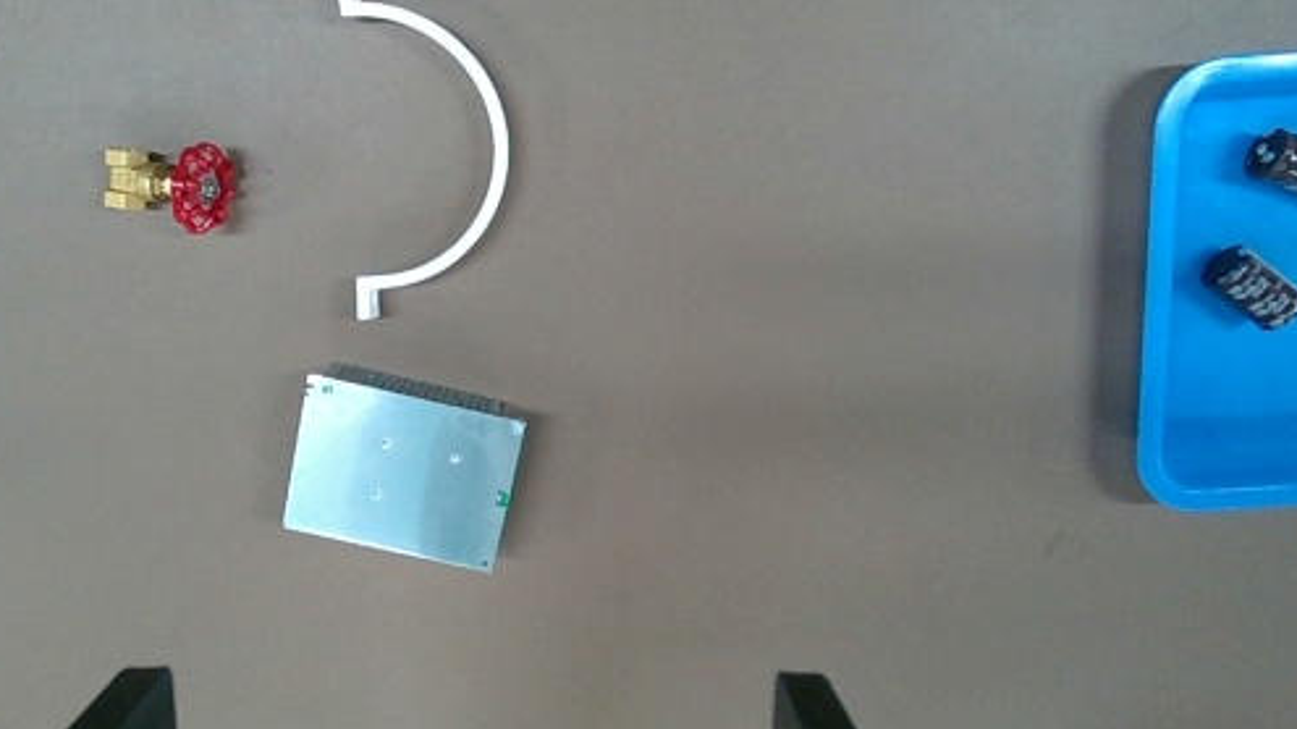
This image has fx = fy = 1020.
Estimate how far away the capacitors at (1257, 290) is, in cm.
56.0
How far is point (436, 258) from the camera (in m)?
0.615
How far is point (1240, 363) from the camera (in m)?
0.611
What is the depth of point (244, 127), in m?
0.601
